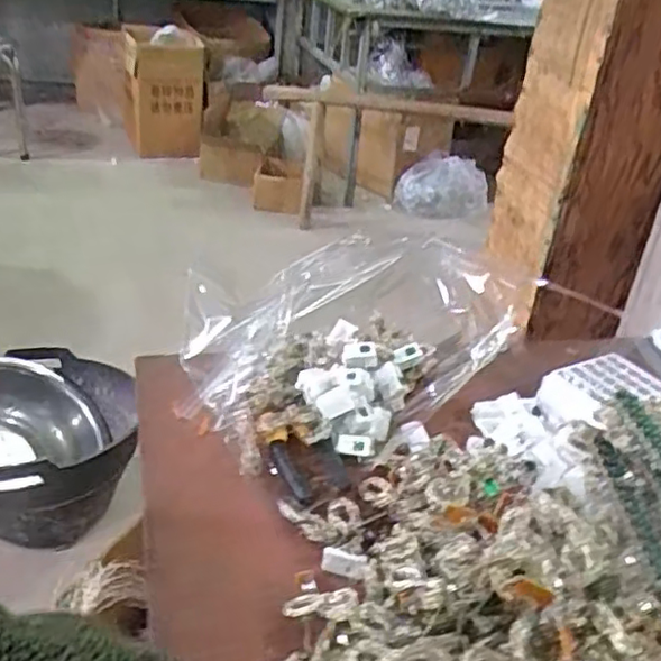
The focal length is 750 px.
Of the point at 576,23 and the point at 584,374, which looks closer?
the point at 584,374

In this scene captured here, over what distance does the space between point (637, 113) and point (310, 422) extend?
98.4 centimetres

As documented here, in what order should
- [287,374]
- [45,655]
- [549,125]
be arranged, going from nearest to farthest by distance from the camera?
1. [45,655]
2. [287,374]
3. [549,125]

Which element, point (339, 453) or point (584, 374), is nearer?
point (339, 453)

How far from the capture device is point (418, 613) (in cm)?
41.3

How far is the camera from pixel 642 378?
0.664 metres

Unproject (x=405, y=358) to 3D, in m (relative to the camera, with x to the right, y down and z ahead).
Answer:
(0.065, 0.024, 0.655)

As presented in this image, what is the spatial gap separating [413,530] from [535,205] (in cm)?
106.4

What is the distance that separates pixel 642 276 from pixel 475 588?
1.124 metres

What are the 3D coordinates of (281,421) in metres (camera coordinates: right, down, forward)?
(-0.038, 0.069, 0.570)

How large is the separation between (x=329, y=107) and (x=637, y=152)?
1.734 metres

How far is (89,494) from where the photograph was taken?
1.303 meters

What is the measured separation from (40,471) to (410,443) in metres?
0.853

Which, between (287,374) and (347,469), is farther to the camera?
(287,374)

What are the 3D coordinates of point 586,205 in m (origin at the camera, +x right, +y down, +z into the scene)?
(0.465, -0.226, 1.384)

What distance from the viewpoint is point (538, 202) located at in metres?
1.398

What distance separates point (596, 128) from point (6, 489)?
1.160 m

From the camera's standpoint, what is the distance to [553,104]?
4.388 feet

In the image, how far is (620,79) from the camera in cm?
123.3

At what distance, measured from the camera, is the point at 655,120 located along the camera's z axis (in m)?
1.286

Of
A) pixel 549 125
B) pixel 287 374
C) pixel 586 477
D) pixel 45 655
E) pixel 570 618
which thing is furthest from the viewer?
pixel 549 125

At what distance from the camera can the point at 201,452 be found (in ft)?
1.870

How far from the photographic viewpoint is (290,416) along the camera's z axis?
1.873 ft
